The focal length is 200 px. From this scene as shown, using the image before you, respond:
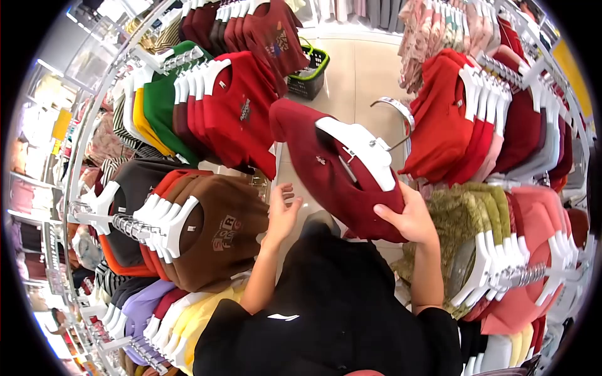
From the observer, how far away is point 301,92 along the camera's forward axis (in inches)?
61.92

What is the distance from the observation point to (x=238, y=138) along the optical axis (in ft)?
2.451

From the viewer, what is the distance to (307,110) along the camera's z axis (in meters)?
0.305

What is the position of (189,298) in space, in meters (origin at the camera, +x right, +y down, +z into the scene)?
(-0.442, 0.405, 0.554)

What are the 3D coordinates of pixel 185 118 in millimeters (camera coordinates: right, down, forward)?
(-455, -273, 586)

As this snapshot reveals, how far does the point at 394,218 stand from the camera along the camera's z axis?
30.3cm

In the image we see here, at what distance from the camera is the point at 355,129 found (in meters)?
0.249

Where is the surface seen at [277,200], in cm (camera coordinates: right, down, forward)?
(-6.9, 2.2, 45.2)

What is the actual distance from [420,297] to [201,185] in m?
0.663

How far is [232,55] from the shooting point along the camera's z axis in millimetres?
583

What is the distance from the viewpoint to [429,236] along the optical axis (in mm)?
288

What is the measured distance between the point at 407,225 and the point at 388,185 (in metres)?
0.077

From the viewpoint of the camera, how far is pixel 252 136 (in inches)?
34.64

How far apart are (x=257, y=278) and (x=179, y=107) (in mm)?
649

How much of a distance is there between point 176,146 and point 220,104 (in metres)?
0.257

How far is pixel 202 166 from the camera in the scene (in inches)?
63.98
